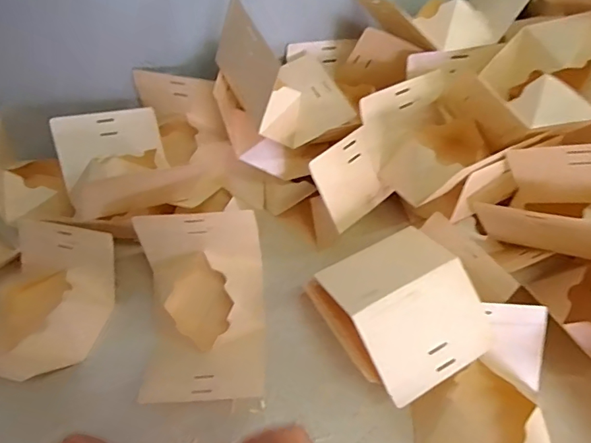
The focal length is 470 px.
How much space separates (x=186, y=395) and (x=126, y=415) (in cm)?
6.0

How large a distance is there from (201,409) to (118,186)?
0.793ft

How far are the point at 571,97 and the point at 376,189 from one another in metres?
0.220

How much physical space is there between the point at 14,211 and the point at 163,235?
0.797 feet

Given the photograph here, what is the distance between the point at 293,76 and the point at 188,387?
41.2 cm

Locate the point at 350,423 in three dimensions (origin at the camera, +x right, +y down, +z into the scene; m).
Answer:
(0.055, 0.202, 0.466)

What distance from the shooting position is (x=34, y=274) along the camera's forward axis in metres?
0.571

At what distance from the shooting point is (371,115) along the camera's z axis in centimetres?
54.6

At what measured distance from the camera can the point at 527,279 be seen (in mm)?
551

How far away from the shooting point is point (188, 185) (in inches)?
22.39

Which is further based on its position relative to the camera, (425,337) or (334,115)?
(334,115)

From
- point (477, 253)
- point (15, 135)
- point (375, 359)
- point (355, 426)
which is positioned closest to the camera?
point (375, 359)

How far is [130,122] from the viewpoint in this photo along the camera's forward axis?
0.606 metres

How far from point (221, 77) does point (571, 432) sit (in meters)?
0.533

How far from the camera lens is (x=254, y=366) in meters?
0.489

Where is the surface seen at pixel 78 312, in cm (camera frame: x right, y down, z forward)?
(-24.2, 10.2, 51.8)

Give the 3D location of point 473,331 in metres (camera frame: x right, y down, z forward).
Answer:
(0.172, 0.106, 0.450)

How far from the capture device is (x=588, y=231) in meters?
0.461

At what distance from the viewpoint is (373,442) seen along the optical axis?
453mm

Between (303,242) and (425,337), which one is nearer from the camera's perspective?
(425,337)

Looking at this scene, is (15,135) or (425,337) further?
(15,135)

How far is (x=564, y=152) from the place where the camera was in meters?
0.439

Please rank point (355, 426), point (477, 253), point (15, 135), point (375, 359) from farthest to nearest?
point (15, 135), point (477, 253), point (355, 426), point (375, 359)
